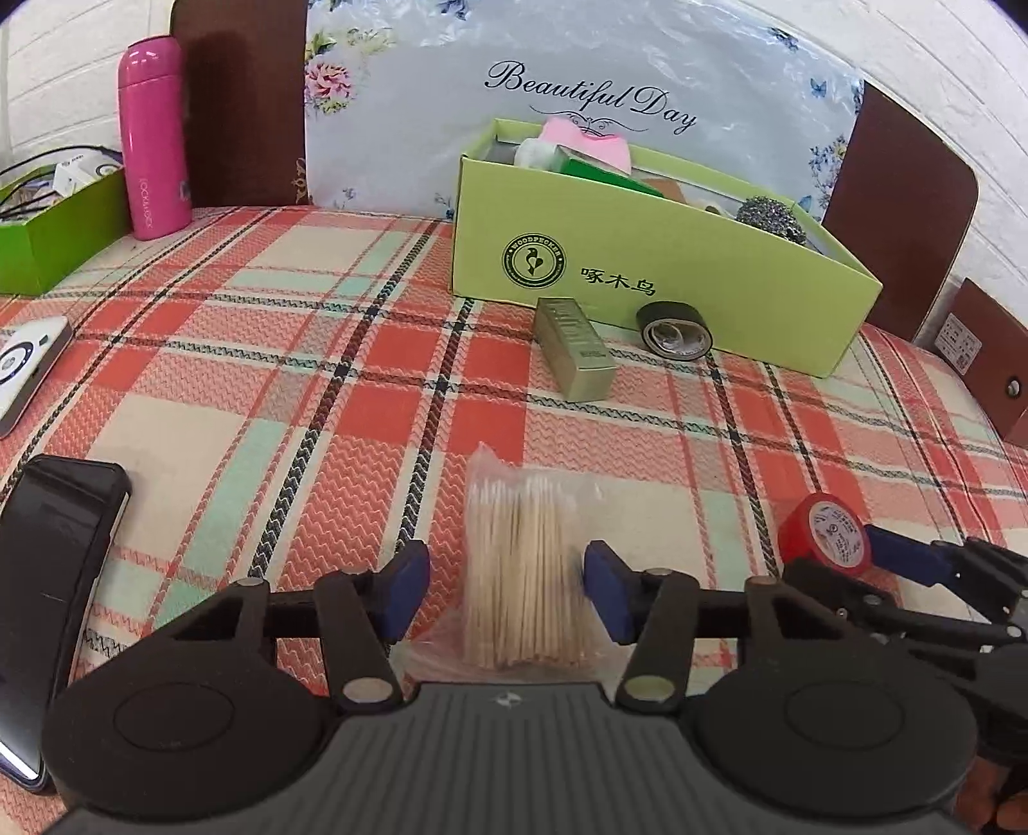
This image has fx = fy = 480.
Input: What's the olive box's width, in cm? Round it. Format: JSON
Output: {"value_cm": 3}
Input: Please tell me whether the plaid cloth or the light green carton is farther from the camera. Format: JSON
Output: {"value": "light green carton"}
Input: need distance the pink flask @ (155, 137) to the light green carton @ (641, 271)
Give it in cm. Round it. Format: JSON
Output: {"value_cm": 42}
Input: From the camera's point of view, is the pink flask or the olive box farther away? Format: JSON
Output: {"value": "pink flask"}
